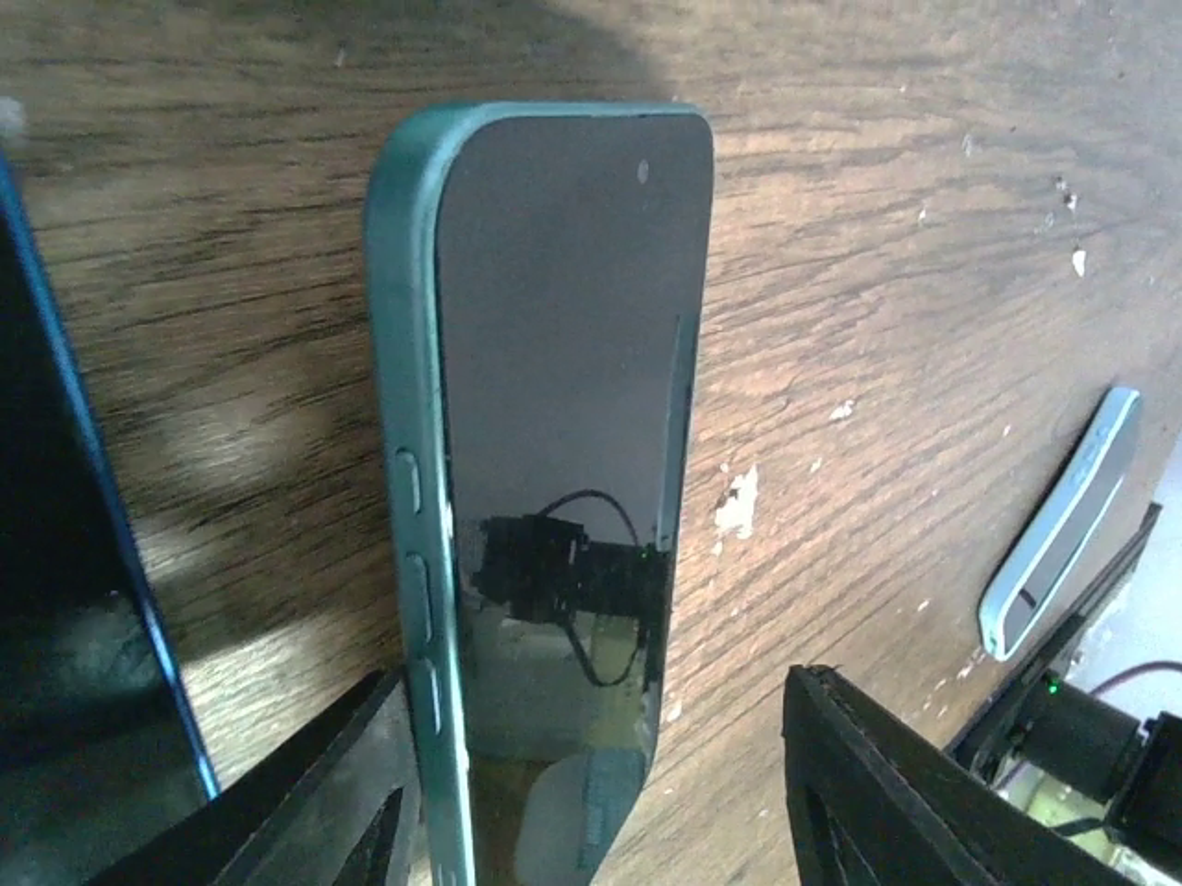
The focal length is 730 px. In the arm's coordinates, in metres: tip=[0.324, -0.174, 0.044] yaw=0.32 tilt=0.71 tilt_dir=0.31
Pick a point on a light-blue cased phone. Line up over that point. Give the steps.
Light-blue cased phone: pixel (540, 231)
Going straight down, the gripper lands at: (552, 669)
Gap right in the image ≈ 0.003 m
Gap up in the image ≈ 0.060 m
Image right, in the arm's axes = (cos(yaw), sin(yaw)) = (cos(0.32), sin(0.32)) = (0.949, 0.315)
Image up, in the arm's axes = (-sin(yaw), cos(yaw)) = (-0.315, 0.949)
Move = gap right × image right + gap up × image up = 0.003 × (0.949, 0.315) + 0.060 × (-0.315, 0.949) = (-0.016, 0.058) m
New position = tip + move = (0.324, -0.174) + (-0.016, 0.058) = (0.308, -0.116) m
Distance to move = √((-0.016)² + 0.058²) = 0.060 m
Already lined up (within 0.02 m)? 0.060 ≥ 0.02, so no
